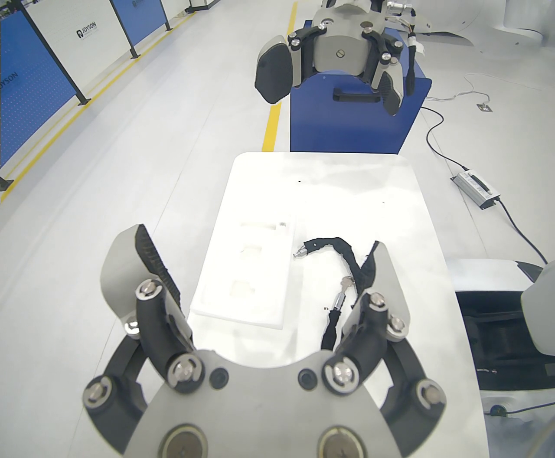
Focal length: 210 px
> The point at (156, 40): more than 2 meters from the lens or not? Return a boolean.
true
